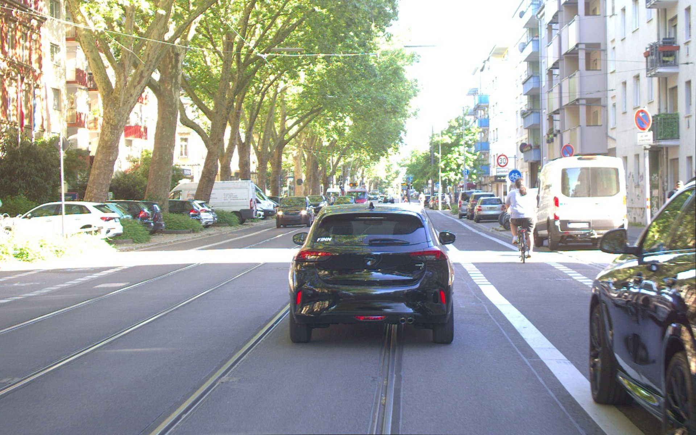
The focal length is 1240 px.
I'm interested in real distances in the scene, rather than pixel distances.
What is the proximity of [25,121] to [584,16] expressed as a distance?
102 feet

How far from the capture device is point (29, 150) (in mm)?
60855

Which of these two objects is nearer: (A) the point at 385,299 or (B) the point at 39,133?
(A) the point at 385,299

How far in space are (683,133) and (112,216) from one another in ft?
71.6

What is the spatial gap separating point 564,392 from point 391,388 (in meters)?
1.39

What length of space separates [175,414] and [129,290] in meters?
11.5

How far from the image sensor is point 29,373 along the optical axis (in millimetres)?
11015

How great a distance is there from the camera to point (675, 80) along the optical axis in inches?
1931

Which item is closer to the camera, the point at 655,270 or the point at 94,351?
the point at 655,270

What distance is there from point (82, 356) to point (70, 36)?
227 ft

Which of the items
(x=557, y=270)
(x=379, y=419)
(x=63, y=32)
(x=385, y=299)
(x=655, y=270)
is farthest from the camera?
(x=63, y=32)

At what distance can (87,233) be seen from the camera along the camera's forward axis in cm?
3900

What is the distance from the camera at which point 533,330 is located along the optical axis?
14402 millimetres

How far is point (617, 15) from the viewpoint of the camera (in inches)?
2474

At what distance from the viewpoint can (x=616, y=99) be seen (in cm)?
6302

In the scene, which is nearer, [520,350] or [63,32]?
[520,350]

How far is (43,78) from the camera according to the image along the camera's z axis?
71.5 metres

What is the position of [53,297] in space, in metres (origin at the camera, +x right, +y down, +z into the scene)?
(-4.66, 1.33, 19.80)

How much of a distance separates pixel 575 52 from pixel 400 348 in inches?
2268

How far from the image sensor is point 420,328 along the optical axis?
1222cm

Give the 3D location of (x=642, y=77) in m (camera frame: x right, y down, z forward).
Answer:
(13.26, -6.00, 55.52)

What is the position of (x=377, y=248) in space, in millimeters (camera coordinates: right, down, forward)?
(307, 340, 12170)

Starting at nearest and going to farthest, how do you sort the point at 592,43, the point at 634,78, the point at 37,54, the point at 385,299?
the point at 385,299
the point at 634,78
the point at 592,43
the point at 37,54
